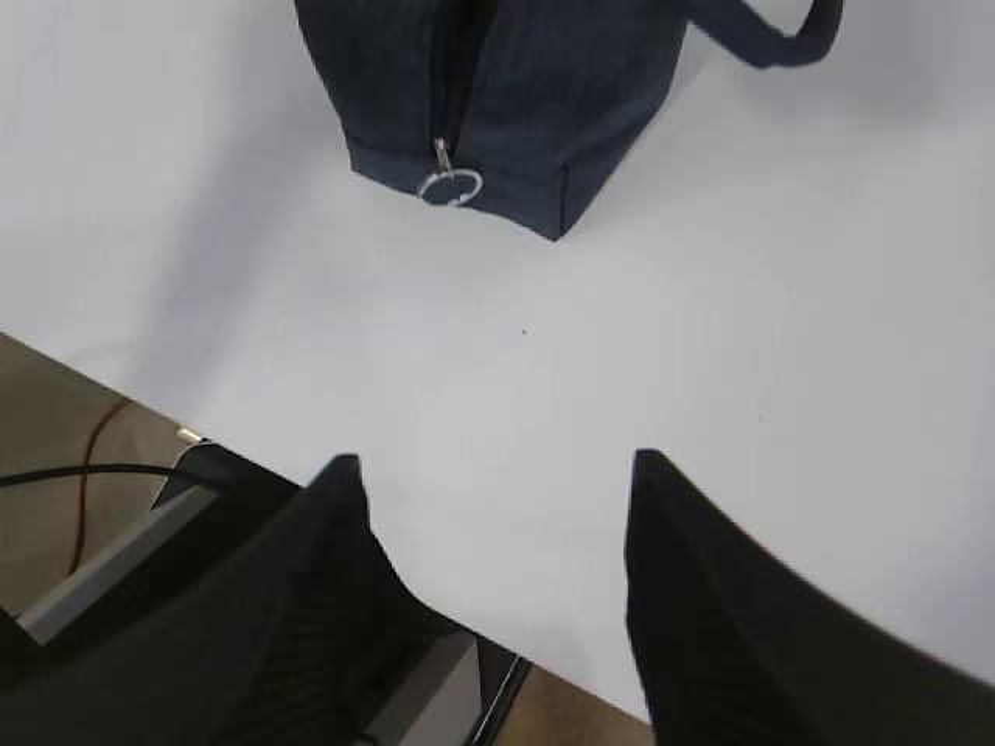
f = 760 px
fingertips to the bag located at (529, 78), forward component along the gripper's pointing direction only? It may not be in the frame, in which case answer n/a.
6.5 inches
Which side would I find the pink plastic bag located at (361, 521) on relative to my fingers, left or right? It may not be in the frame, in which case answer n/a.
n/a
